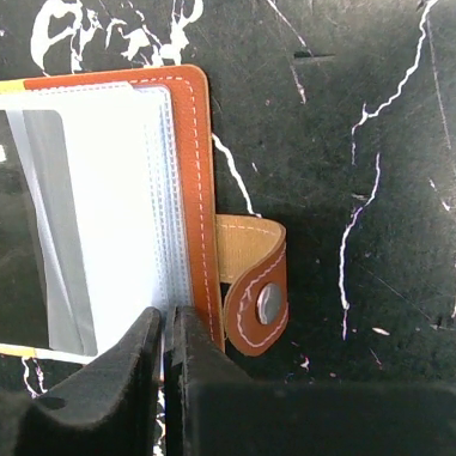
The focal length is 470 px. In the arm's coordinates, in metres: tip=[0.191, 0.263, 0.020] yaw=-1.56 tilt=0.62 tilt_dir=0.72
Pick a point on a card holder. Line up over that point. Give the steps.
Card holder: at (202, 250)
Where the gripper would land: (177, 303)
Error right in the picture ≈ 0.010 m
Error up in the picture ≈ 0.023 m
Picture right, in the arm's axes = (cos(yaw), sin(yaw)) = (cos(-1.56), sin(-1.56)) = (0.011, -1.000)
Picture up, in the arm's axes = (-sin(yaw), cos(yaw)) = (1.000, 0.011)
Move = error right × picture right + error up × picture up = 0.010 × (0.011, -1.000) + 0.023 × (1.000, 0.011) = (0.023, -0.010) m
Target = tip + move = (0.191, 0.263) + (0.023, -0.010) = (0.214, 0.253) m
Distance to move = √(0.023² + (-0.010)²) = 0.025 m
Lined up to begin with (within 0.02 m)? 0.025 ≥ 0.02, so no
